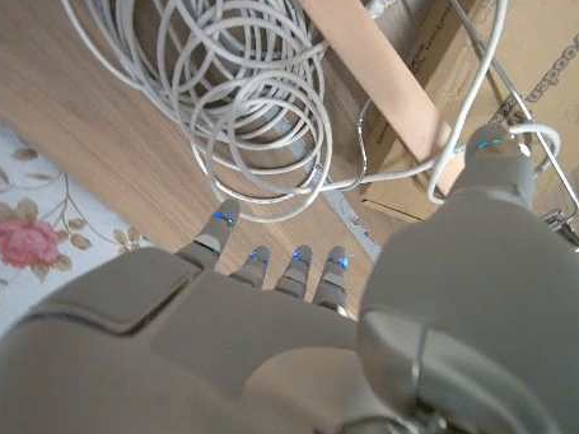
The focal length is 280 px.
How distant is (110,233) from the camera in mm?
376

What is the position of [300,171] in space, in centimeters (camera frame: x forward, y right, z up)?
(31.3, 1.3, 4.7)

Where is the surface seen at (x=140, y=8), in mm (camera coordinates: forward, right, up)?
(242, -126, 162)

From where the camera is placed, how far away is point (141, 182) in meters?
0.334

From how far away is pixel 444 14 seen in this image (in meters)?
0.202

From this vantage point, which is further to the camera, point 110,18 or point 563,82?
point 110,18

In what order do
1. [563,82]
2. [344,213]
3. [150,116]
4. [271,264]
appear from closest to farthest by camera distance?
[563,82] → [150,116] → [344,213] → [271,264]

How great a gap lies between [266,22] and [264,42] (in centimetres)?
2.0

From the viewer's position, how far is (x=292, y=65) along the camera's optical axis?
9.73 inches

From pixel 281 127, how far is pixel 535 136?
0.675ft

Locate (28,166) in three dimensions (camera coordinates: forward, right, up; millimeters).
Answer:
(336, -311, 56)

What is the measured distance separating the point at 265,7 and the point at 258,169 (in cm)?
13.8

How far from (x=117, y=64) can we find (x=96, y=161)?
10.8 centimetres

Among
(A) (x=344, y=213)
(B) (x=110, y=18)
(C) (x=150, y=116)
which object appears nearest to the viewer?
(B) (x=110, y=18)

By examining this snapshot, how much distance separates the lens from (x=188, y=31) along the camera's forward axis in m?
0.247

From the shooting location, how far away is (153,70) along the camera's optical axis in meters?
0.261

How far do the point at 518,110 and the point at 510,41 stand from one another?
0.146 ft

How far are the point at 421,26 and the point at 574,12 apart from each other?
9.0 cm

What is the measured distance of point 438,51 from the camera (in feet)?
0.658

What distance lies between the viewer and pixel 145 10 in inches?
9.54

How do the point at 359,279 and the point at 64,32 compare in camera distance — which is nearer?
the point at 64,32

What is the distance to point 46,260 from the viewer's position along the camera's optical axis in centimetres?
30.7

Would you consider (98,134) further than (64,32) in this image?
Yes
